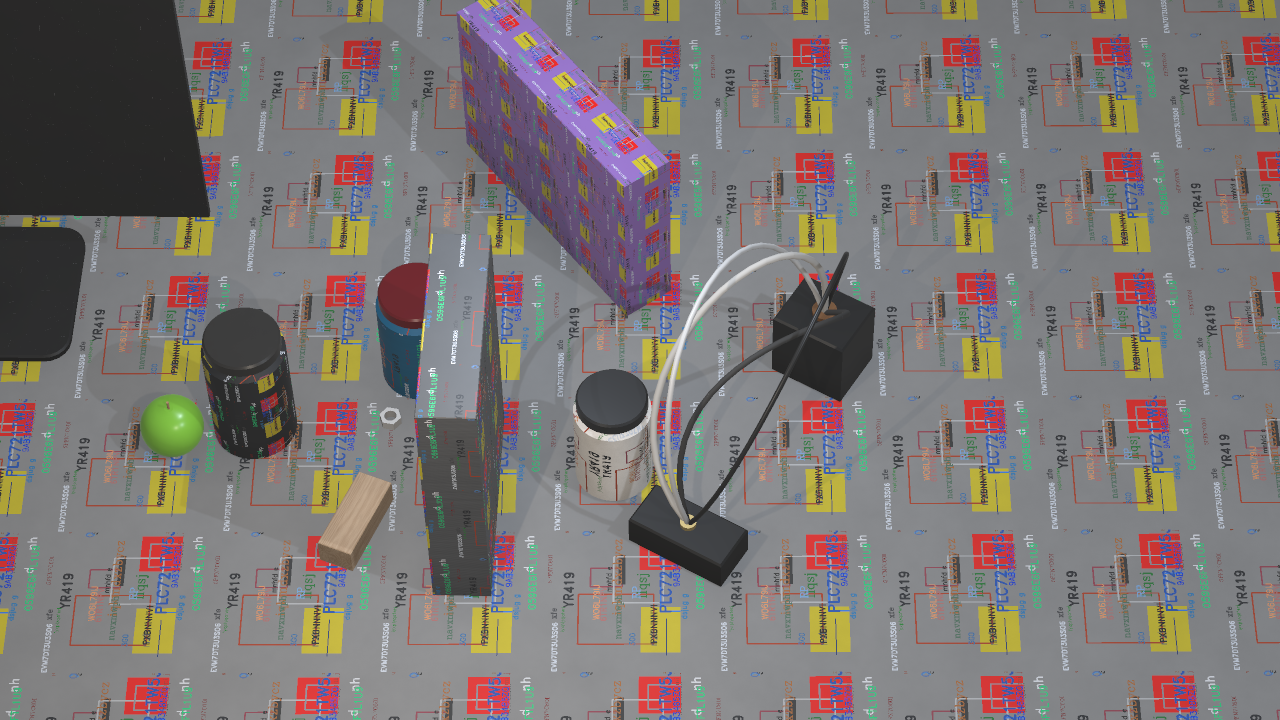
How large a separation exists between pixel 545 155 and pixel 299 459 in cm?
39.6

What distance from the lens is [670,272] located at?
12.058 ft

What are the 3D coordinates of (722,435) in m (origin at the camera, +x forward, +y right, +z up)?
(3.590, 0.082, -0.075)

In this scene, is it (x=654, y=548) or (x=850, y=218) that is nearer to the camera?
(x=654, y=548)

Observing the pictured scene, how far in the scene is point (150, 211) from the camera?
141.13 inches

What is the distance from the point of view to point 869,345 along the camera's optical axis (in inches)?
142.34

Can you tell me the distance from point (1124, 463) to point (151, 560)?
3.147 feet

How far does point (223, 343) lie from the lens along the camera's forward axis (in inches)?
136.89

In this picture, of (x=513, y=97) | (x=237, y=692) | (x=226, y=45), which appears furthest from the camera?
(x=226, y=45)

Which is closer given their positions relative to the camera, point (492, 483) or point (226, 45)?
point (492, 483)

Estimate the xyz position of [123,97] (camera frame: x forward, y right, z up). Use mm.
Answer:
(3447, -493, 251)

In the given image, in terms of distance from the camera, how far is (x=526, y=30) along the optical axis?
11.942 feet

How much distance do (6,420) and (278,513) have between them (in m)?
0.302

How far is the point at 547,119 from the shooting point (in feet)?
11.793

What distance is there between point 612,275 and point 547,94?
0.202 meters

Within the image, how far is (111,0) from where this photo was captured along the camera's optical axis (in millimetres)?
3338

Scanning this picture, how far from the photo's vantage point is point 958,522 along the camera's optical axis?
11.560ft

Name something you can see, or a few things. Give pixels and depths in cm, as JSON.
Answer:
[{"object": "jar", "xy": [248, 383], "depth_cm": 347.3}]
